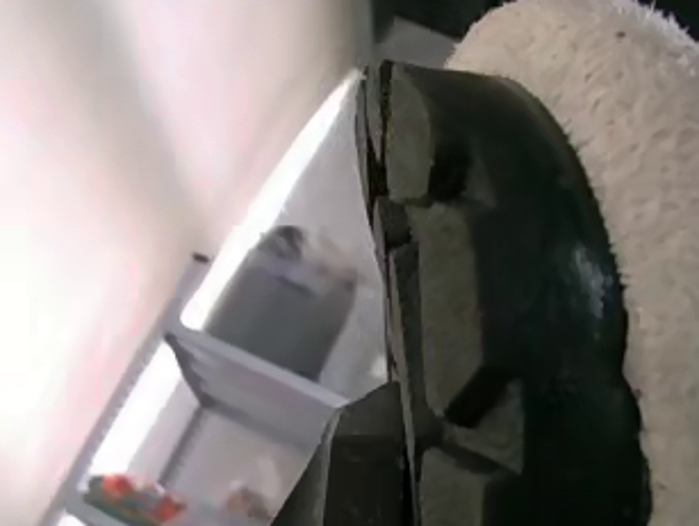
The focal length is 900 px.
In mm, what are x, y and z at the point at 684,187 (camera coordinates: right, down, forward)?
(22, -5, 59)

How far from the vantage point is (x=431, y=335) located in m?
0.065

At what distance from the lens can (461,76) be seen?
0.241ft

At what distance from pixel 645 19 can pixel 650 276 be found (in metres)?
0.021

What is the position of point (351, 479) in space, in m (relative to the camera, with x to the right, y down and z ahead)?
(0.000, 0.017, 0.072)

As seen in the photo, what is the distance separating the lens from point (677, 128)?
0.061 m

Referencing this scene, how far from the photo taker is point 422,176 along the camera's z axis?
7.0 cm

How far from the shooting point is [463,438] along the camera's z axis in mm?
63

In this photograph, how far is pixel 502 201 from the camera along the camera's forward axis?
6.3 centimetres

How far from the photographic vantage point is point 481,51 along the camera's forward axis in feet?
0.266

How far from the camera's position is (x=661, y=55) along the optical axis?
0.064 m

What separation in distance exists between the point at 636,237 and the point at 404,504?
27 millimetres

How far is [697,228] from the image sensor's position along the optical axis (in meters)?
0.058

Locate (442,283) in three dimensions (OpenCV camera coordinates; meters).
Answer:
(0.007, 0.001, 0.065)
